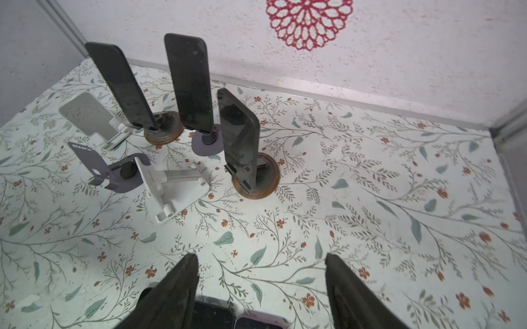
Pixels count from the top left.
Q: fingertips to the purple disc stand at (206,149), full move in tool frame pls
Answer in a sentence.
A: It's 11.5 centimetres to the left, 7.2 centimetres down and 30.5 centimetres forward.
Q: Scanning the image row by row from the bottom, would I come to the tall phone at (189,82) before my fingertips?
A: No.
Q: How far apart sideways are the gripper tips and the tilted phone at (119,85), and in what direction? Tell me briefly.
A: It's 24.4 centimetres to the left.
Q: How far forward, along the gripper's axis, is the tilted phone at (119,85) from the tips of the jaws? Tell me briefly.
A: Still 28.2 centimetres.
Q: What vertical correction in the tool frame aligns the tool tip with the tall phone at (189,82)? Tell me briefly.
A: You'd move 5.7 centimetres up.
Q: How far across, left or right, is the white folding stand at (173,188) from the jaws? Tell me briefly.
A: Just about 16.3 centimetres to the left.
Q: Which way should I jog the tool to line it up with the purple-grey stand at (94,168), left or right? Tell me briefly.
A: My answer: left.
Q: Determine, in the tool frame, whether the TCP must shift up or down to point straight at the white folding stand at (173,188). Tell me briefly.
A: You'd move down.
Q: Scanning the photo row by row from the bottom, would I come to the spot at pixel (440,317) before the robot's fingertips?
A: Yes.
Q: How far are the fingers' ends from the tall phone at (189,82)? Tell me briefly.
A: Looks like 29.1 centimetres.
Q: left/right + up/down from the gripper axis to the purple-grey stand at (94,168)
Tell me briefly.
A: You'd move 29.1 centimetres to the left and 7.0 centimetres down.
